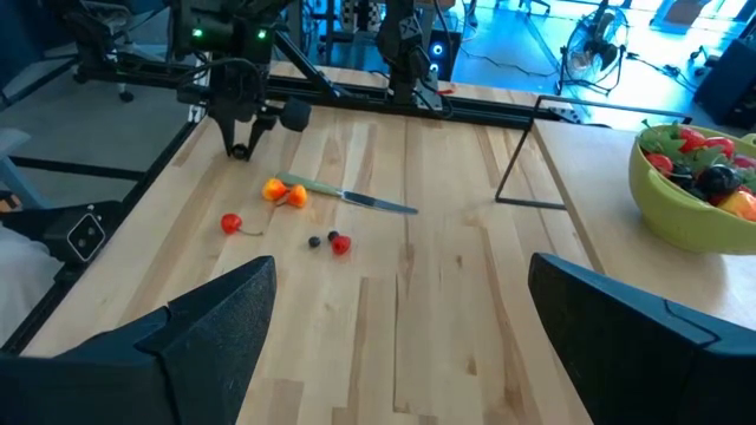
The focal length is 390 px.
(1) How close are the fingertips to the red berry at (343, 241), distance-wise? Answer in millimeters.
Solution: 387 millimeters.
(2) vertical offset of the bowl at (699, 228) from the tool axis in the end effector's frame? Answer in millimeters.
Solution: Down: 62 millimeters.
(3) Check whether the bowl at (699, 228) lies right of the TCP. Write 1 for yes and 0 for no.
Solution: 1
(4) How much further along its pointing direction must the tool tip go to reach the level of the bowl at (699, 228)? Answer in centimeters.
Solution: 18.1 centimeters.
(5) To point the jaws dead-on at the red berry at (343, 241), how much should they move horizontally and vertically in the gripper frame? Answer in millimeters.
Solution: Left: 53 millimeters, down: 152 millimeters.
